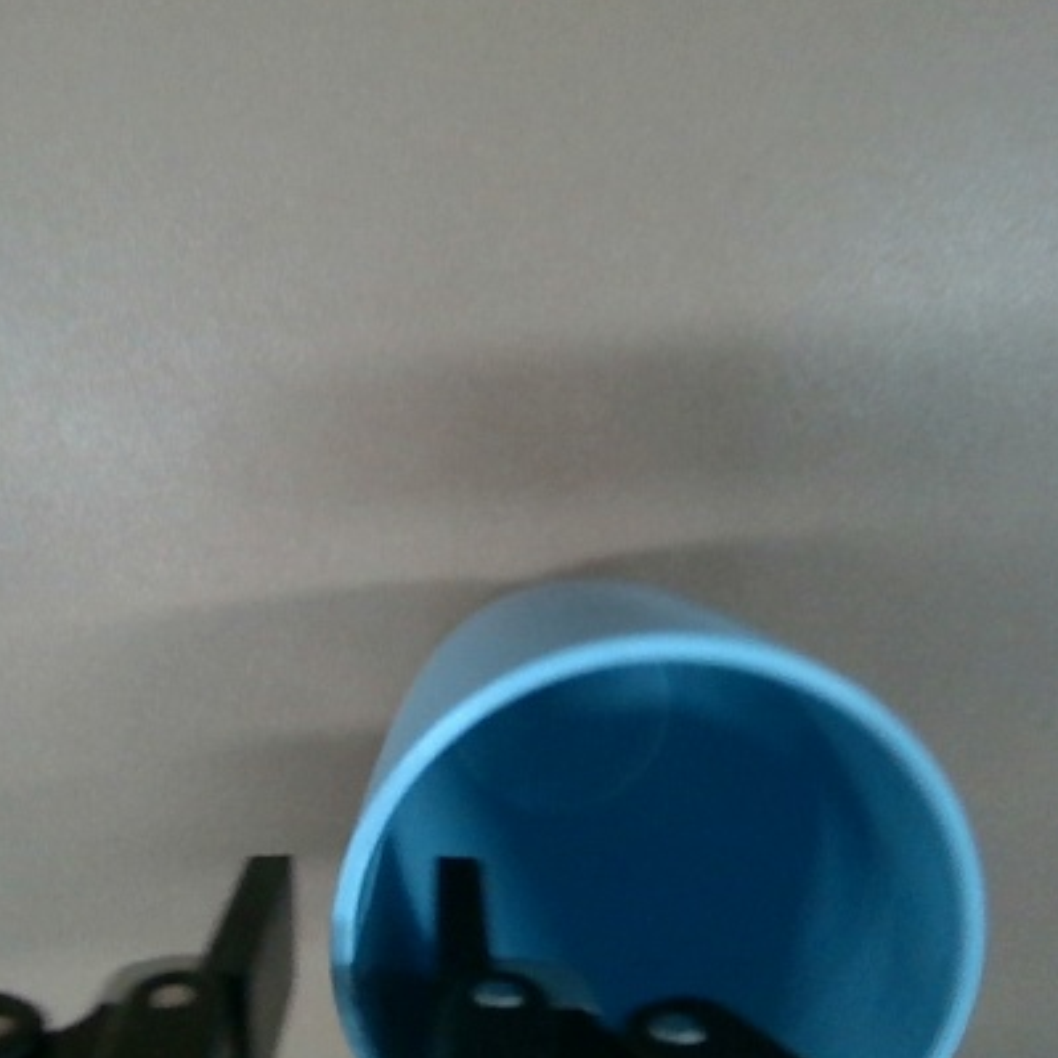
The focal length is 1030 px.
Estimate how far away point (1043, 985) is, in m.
0.237
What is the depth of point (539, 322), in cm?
21.1
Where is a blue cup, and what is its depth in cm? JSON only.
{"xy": [698, 818], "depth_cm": 19.6}
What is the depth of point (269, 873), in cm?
15.4
